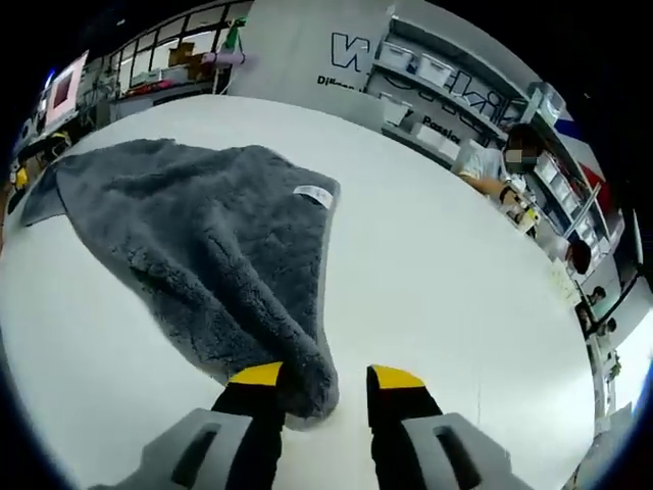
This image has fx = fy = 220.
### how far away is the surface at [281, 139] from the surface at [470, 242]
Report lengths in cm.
43.5 cm

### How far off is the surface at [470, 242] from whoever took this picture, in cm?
34.3 cm

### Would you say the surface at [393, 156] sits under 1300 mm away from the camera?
yes

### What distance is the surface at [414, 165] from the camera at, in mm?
564 mm

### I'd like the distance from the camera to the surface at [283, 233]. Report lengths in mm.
202 mm

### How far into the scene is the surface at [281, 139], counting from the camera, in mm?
394 mm

